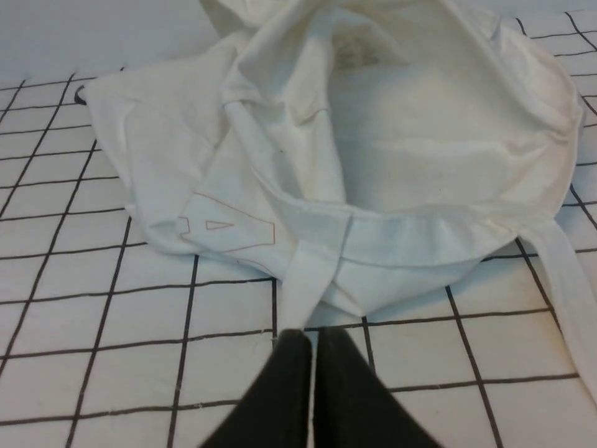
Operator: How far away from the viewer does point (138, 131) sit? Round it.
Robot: 15 in.
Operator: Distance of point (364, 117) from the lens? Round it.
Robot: 17 in.
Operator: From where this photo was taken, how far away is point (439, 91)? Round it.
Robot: 16 in.
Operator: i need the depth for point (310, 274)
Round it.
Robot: 12 in.
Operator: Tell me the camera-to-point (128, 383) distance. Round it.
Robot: 12 in.
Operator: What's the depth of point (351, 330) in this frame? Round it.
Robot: 12 in.
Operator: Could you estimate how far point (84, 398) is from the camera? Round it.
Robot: 11 in.
